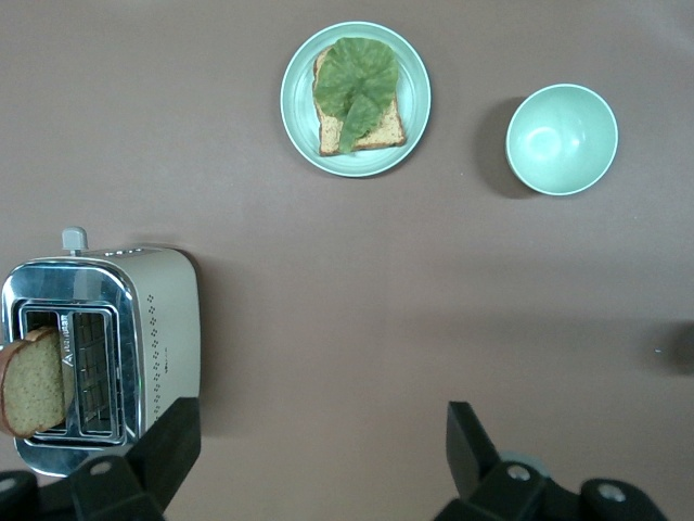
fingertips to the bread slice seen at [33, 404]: 42.9 centimetres
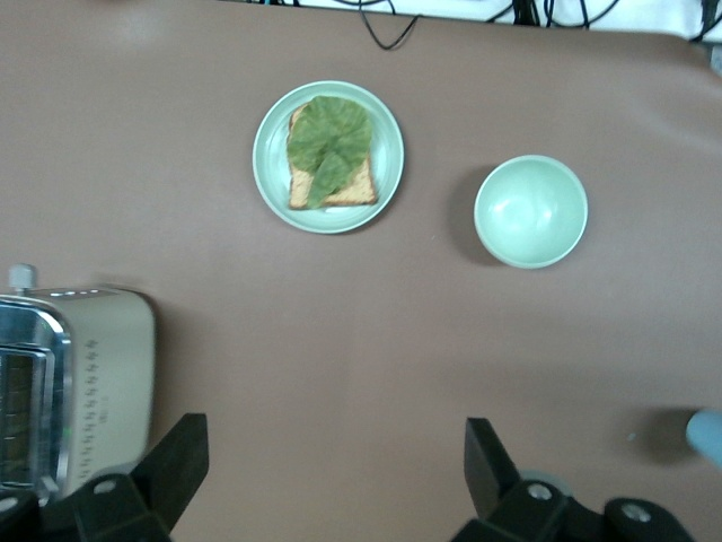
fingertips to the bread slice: 44.5 centimetres
